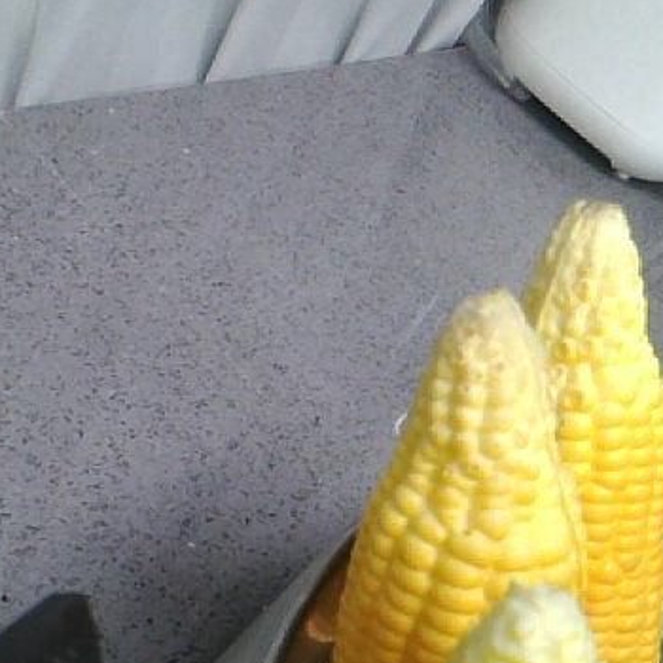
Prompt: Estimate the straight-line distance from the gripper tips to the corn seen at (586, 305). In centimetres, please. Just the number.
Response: 8.3

